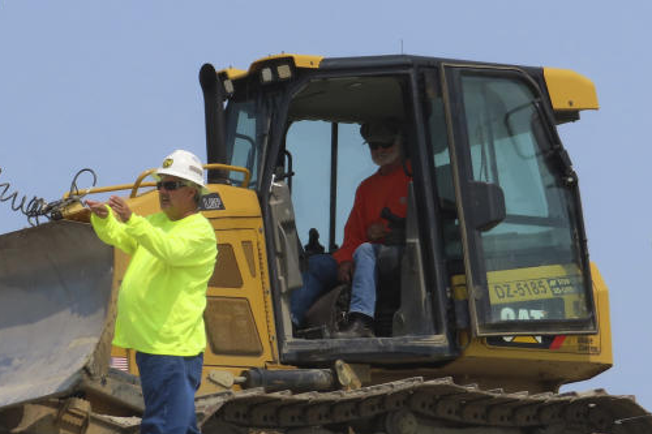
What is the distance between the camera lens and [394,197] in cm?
2059

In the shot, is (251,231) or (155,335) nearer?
(155,335)

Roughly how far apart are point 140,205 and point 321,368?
1.78 metres

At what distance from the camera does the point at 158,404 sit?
15.8 meters

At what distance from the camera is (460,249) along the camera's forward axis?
793 inches

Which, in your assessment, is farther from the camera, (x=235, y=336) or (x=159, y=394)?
(x=235, y=336)

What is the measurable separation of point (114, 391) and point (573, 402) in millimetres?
4093

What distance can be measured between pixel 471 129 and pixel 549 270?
41.2 inches

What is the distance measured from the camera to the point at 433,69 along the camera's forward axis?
20522 mm

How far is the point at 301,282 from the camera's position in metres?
19.8

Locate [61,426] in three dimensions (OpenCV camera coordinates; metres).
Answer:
(-1.35, 1.07, 17.64)

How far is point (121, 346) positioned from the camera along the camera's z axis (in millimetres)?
16151

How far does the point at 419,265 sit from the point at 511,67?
189cm

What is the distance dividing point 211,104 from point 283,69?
1.62 ft

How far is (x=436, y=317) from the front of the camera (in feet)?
65.9

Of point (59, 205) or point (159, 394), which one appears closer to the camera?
point (159, 394)

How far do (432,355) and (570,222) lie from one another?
183 centimetres

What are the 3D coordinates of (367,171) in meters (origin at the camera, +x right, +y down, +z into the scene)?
(0.26, -0.29, 21.77)

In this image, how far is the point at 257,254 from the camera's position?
19345 mm

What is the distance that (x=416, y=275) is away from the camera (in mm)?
20053

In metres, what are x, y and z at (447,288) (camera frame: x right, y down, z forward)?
(0.71, 0.42, 20.18)
